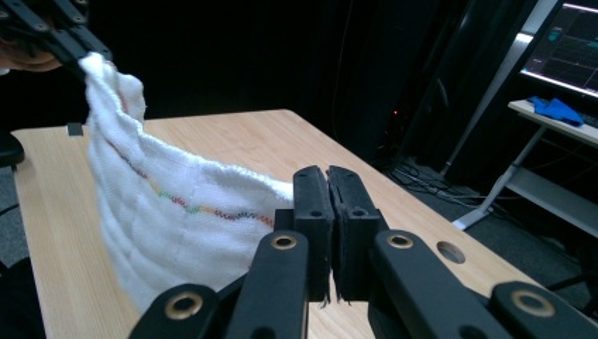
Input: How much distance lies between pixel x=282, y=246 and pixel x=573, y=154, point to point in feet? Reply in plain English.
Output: Estimated: 7.4 feet.
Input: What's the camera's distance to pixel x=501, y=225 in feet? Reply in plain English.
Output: Its depth is about 6.4 feet.
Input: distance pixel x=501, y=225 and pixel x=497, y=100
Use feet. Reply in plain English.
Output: Looks like 2.6 feet.
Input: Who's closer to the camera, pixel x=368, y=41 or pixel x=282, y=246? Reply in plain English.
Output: Pixel x=282, y=246, by the look of it.
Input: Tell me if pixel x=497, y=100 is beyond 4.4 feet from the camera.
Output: Yes.
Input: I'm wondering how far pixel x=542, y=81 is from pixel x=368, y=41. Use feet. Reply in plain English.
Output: Somewhere around 3.1 feet.
